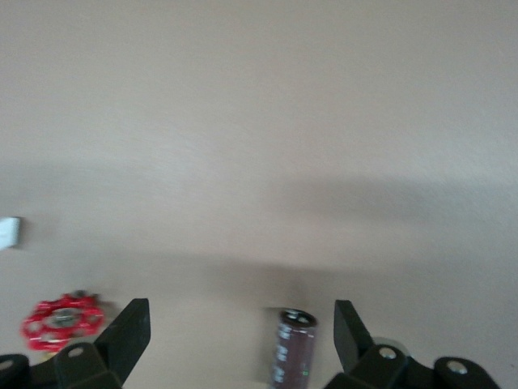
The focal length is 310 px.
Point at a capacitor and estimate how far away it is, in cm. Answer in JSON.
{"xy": [293, 349], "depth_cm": 23.0}
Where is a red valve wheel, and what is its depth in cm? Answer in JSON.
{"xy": [62, 318], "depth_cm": 23.2}
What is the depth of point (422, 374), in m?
0.10
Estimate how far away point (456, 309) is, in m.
0.24
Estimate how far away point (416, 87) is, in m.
0.24
